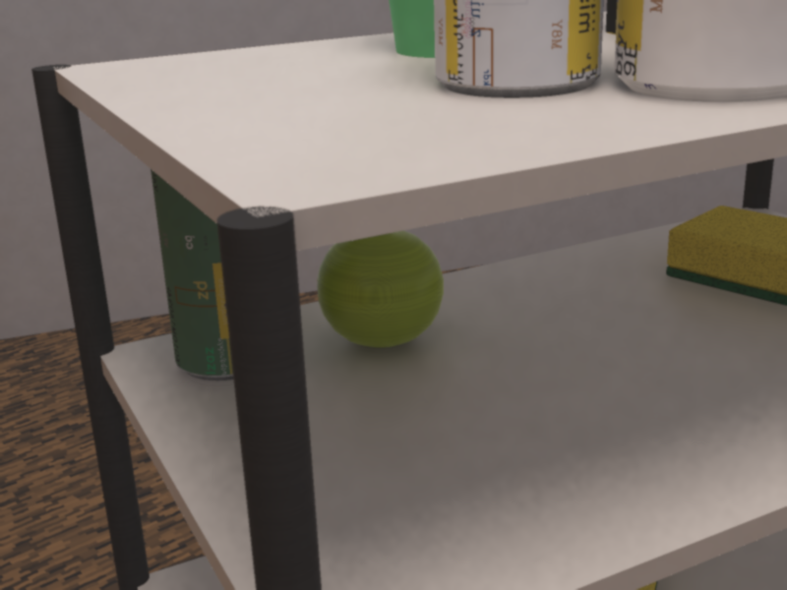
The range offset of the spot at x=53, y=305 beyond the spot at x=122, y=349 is 344.5 cm.
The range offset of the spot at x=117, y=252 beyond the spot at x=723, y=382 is 351.6 cm.
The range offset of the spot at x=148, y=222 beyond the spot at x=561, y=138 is 368.9 cm.
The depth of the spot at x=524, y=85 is 37.0 cm.
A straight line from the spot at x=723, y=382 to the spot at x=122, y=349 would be 31.7 cm long.
